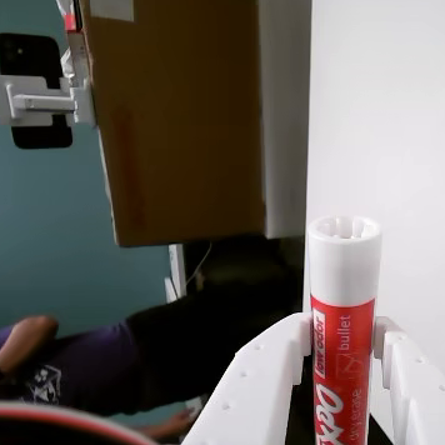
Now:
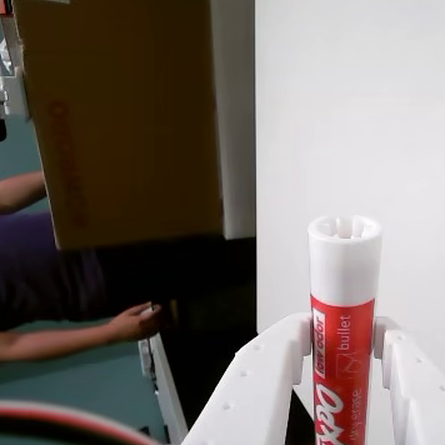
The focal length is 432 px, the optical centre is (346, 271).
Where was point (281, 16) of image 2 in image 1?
[340, 34]
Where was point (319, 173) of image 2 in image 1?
[374, 172]
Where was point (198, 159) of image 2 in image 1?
[244, 163]
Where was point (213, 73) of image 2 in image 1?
[259, 83]
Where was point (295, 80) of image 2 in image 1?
[352, 90]
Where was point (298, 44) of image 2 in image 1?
[356, 58]
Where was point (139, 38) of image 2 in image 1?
[195, 52]
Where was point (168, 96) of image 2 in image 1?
[219, 106]
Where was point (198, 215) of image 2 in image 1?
[242, 216]
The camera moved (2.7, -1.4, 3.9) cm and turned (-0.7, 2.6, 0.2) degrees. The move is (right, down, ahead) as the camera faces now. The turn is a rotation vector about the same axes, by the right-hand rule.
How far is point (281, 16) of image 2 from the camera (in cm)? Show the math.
In image 1: (340, 34)
Lens distortion: small
Without the rotation = (340, 34) rotated by (0.7, -2.6, -0.2) degrees = (319, 27)
Disparity in x = 319 - 281 = 38 px
Pixels from centre = 319 - 346 = -27 px
Depth = (focal length · move right - pixels from centre · move ahead) / disparity = (432 · 2.7 - (-27) · 3.9) / 38 = (1166.4 - (-105.3)) / 38 = 1271.7 / 38 = 33.5 cm
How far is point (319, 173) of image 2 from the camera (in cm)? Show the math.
In image 1: (374, 172)
Lens distortion: small
Without the rotation = (374, 172) rotated by (0.7, -2.6, -0.2) degrees = (354, 167)
Disparity in x = 354 - 319 = 35 px
Pixels from centre = 354 - 346 = 8 px
Depth = (focal length · move right - pixels from centre · move ahead) / disparity = (432 · 2.7 - 8 · 3.9) / 35 = (1166.4 - 31.2) / 35 = 1135.2 / 35 = 32.4 cm
